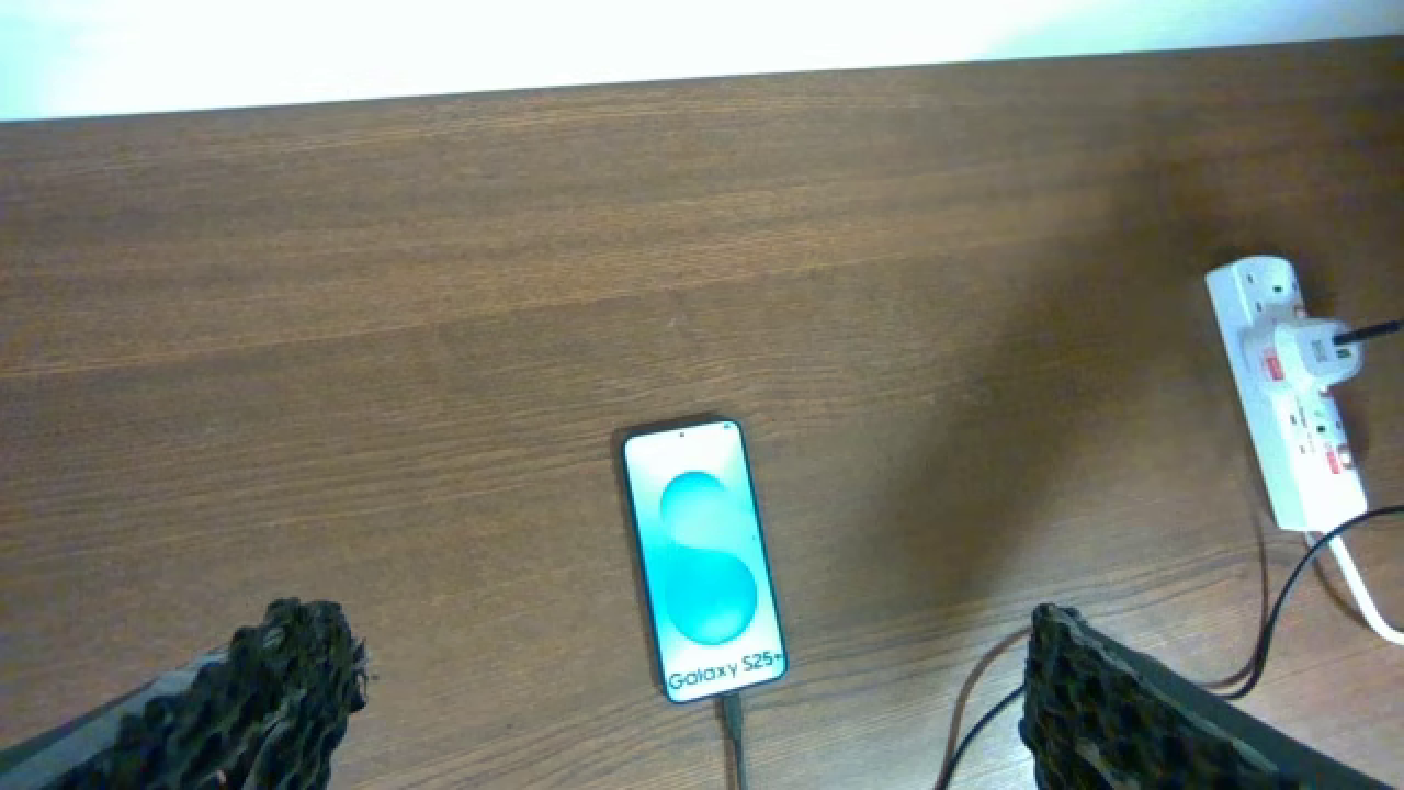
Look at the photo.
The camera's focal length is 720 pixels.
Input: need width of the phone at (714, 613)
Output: 7.4 centimeters
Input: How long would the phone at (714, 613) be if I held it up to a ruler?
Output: 15.7 centimeters
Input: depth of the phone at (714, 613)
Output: 42.0 centimeters
